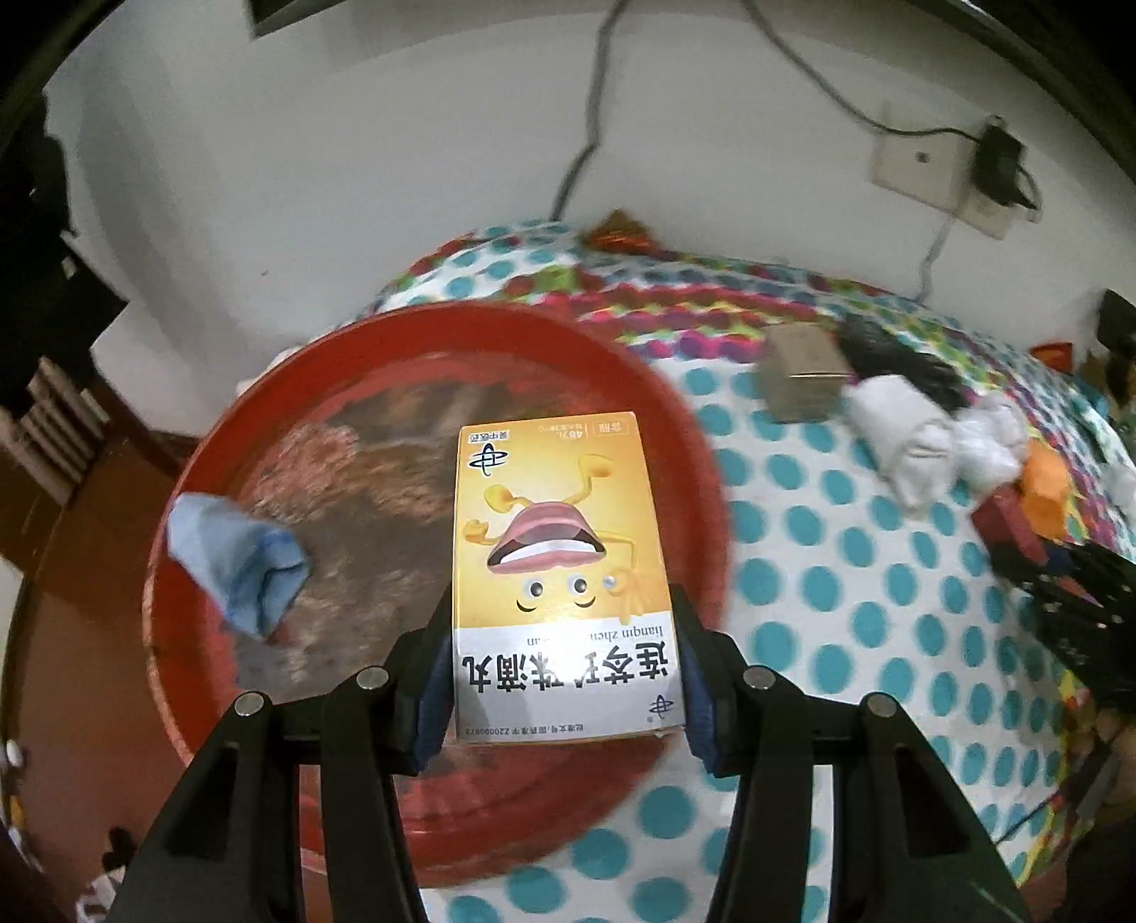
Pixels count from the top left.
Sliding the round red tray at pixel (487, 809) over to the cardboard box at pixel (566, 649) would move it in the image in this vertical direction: up.
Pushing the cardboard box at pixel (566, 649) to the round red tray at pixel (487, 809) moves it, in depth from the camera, farther
